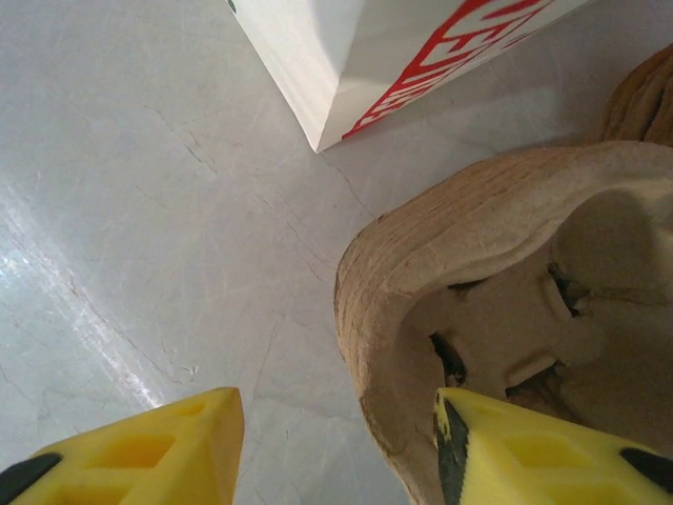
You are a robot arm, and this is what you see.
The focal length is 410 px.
So is point <329, 166> further from the camera than 10 centimeters, would you say? -> Yes.
I want to know how far point <118, 384> is from the camera. -> 18.8 centimeters.
How far apart are point <85, 215> and point <369, 201> in real space, point to point? -> 12.2 centimeters.
Tell me if point <369, 201> is nearer to the camera than 8 centimeters. -> No.
how far is it point <445, 120> to point <118, 384> -> 19.0 centimeters.
